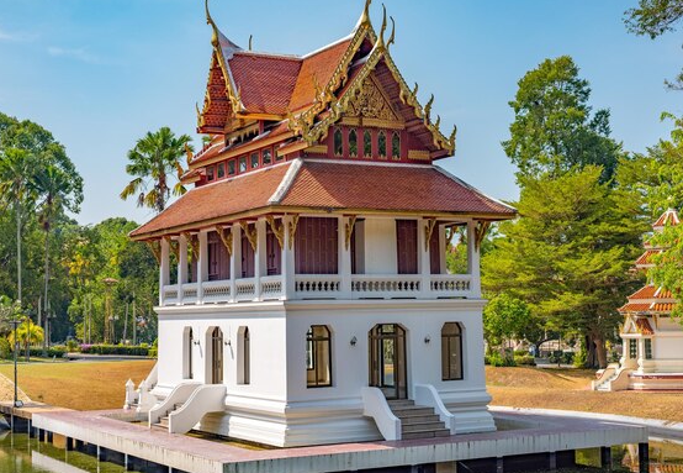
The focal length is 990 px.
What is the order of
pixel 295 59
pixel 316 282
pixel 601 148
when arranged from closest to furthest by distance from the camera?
pixel 316 282, pixel 295 59, pixel 601 148

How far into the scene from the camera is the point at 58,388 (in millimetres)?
40995

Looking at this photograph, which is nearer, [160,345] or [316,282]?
[316,282]

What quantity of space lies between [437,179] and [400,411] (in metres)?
6.86

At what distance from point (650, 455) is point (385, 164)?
36.6ft

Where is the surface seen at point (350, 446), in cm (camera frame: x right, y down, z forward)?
(22, 496, 2343)

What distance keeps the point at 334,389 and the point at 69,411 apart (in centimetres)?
1360

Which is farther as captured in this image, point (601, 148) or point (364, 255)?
point (601, 148)

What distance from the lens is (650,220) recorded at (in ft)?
165

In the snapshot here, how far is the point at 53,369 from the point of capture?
148 feet

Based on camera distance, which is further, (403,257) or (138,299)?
(138,299)

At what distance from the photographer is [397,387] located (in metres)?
26.6

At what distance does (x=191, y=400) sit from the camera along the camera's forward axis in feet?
88.1

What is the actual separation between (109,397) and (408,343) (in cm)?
1873

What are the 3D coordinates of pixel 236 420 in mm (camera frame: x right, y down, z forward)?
(-2825, 4923, 26512)

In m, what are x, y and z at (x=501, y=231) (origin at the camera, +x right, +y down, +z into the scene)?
(8.77, -0.27, 54.33)

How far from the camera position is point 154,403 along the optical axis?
3160cm

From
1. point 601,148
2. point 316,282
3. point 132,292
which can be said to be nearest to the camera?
point 316,282

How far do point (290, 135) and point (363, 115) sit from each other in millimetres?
2162

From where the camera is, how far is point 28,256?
2978 inches

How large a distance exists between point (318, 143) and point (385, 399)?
7165 mm

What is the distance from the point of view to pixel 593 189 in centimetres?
5124

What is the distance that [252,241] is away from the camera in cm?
2620
